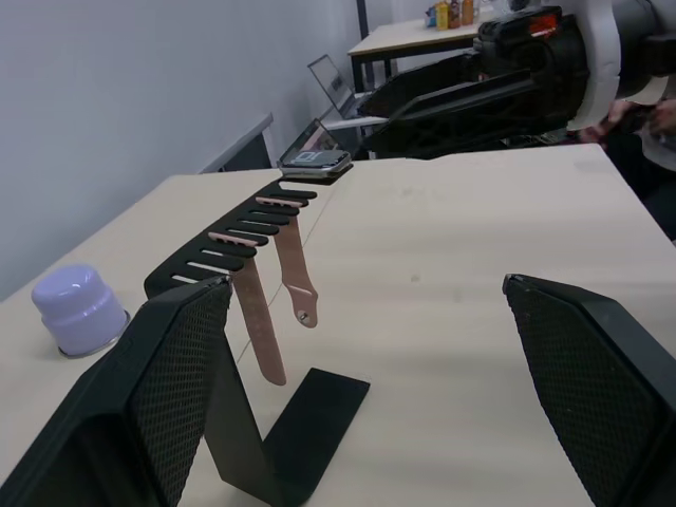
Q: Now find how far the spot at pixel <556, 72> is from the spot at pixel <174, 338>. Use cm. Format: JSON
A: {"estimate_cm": 19}
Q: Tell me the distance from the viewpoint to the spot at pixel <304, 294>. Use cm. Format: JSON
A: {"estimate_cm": 24}
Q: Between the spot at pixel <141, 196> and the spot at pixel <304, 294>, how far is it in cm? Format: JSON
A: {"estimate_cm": 71}
